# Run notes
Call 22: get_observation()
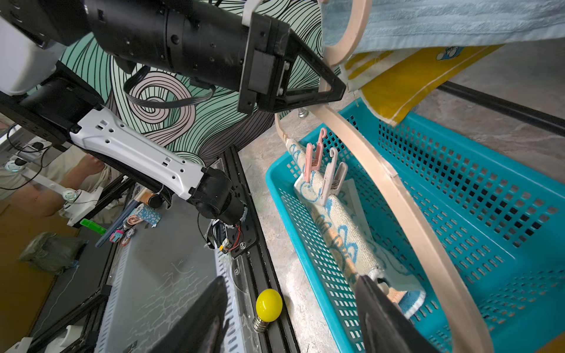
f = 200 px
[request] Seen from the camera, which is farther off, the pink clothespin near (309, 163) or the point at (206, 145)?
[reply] the point at (206, 145)
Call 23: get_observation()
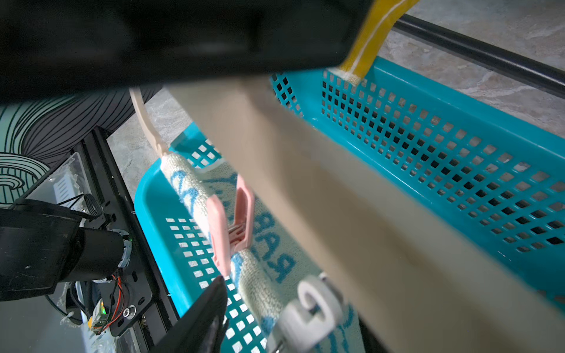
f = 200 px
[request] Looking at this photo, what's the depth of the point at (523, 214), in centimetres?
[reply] 16.1 cm
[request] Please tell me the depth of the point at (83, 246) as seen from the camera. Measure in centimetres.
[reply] 24.3 cm
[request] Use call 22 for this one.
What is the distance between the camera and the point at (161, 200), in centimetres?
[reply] 72.7 cm
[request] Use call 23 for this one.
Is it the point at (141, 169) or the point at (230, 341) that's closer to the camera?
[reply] the point at (230, 341)
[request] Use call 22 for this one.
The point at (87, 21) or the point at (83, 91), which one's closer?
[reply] the point at (87, 21)
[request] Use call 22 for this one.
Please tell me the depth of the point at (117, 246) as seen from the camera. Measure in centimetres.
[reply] 72.6 cm
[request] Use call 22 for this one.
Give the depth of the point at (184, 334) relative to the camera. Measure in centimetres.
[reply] 6.1 cm
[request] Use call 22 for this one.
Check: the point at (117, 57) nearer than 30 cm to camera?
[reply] yep
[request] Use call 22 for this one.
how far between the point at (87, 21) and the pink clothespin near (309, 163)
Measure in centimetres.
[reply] 23.5 cm
